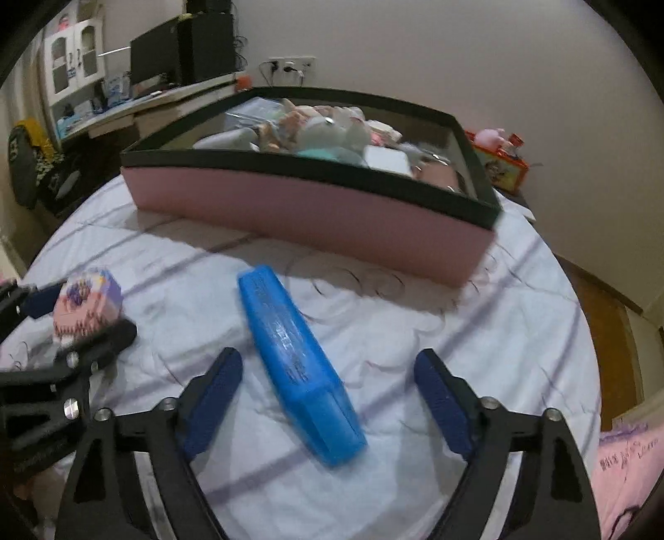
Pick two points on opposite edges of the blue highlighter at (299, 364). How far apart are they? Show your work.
True span: about 2.5 cm
Endpoints: (271, 380), (323, 351)
Span in the image = sqrt((323 - 271)^2 + (380 - 351)^2) = 60 px
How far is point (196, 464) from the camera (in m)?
0.077
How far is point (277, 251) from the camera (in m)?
0.151
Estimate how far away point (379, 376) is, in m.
0.107
